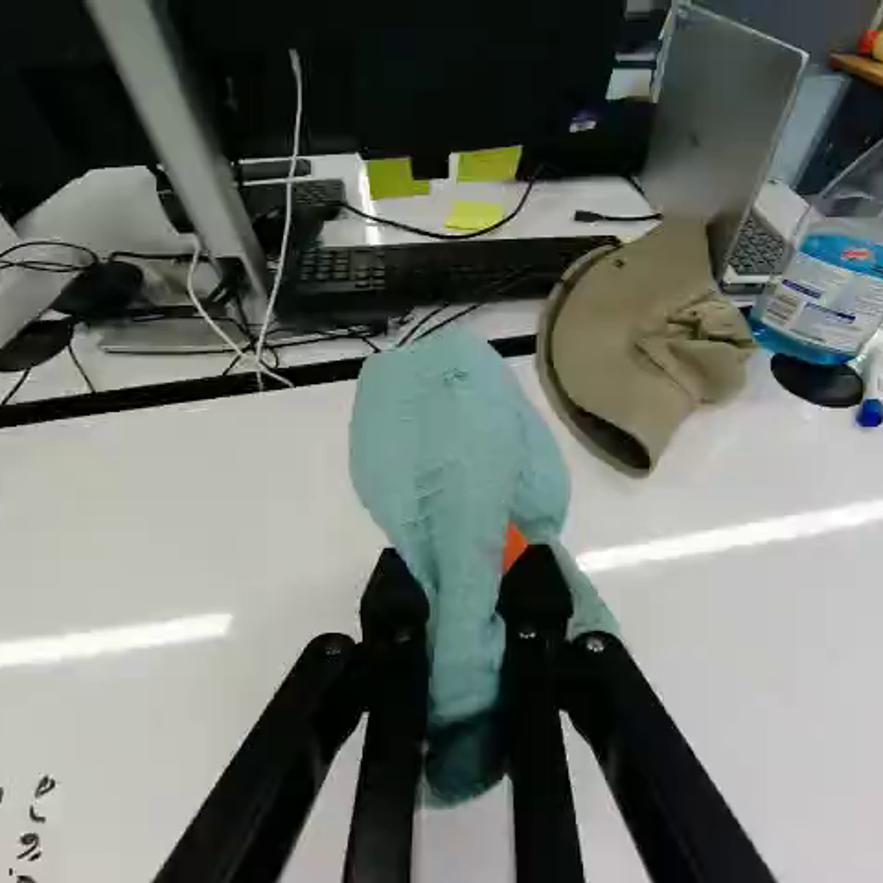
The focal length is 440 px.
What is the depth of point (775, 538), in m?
0.340
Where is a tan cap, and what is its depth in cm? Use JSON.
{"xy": [650, 350], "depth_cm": 42.1}
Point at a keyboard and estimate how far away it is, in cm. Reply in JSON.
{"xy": [407, 271], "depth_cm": 51.0}
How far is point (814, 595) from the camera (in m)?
0.313
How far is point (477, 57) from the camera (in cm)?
40.0
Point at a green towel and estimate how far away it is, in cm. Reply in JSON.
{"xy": [455, 444], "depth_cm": 12.3}
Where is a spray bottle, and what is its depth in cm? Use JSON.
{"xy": [837, 275], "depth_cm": 39.4}
